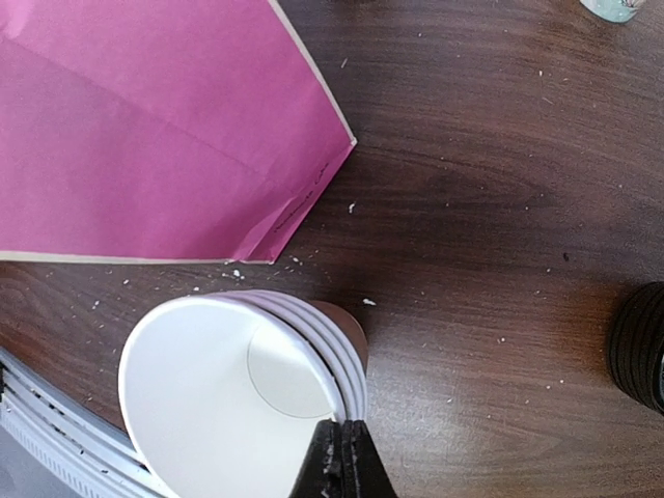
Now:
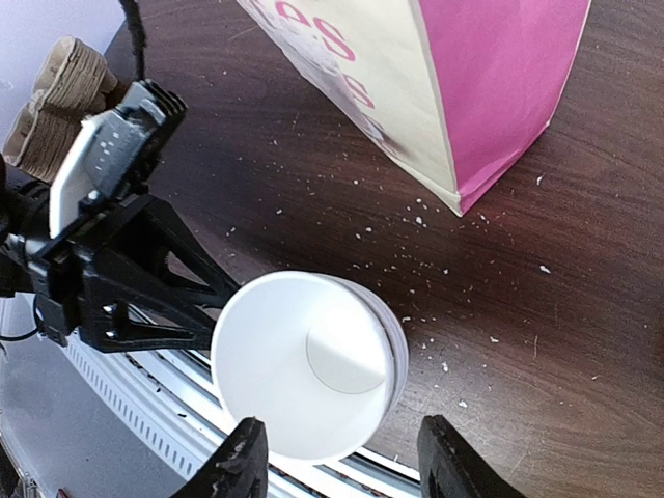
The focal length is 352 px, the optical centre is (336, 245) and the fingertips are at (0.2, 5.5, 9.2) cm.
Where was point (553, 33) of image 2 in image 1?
[241, 96]
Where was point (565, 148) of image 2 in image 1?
[380, 165]
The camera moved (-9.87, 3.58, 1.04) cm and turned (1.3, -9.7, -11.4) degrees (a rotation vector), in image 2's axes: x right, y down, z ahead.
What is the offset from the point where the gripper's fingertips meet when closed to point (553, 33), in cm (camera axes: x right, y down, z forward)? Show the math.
Match in image 1: (241, 96)
Lens distortion: too large to triangulate
Estimated depth ≈ 11.5 cm
Right of the camera ≈ 9.6 cm
Down from the camera ≈ -9.3 cm
From the fingertips = (right, down, depth) − fingertips = (9.6, -9.3, 11.5) − (0.2, 5.5, 9.2) = (9.4, -14.8, 2.3) cm
Is that point where the fingertips would close? no
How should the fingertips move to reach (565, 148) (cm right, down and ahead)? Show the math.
Match in image 1: (380, 165)
Lens distortion: too large to triangulate
Estimated depth ≈ 23.4 cm
Right of the camera ≈ 18.4 cm
Down from the camera ≈ -7.8 cm
From the fingertips = (right, down, depth) − fingertips = (18.4, -7.8, 23.4) − (0.2, 5.5, 9.2) = (18.2, -13.3, 14.2) cm
Is that point where the fingertips would close? no
